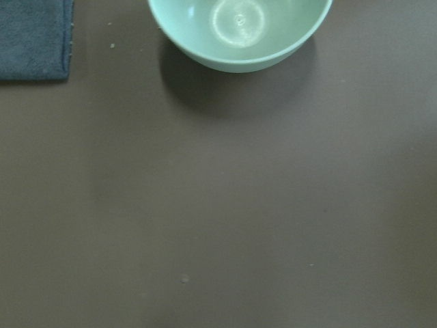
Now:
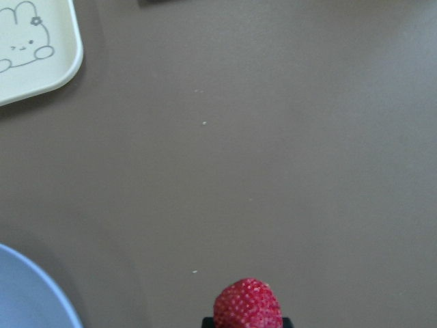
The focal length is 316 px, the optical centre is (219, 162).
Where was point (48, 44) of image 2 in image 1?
out of view
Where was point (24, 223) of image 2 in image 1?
out of view
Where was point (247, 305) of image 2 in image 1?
out of view
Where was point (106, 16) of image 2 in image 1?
out of view
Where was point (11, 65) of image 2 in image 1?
out of view
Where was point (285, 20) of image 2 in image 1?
[46, 136]
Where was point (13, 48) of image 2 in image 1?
out of view
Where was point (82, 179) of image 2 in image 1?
out of view
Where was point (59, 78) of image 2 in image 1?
out of view
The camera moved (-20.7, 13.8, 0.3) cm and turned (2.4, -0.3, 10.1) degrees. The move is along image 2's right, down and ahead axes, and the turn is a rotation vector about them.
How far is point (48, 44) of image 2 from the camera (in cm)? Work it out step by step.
Match in image 1: out of view, so can't triangulate
Estimated depth: about 27.9 cm
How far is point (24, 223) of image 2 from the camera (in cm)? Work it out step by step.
Match in image 1: out of view, so can't triangulate
Estimated depth: about 26.1 cm
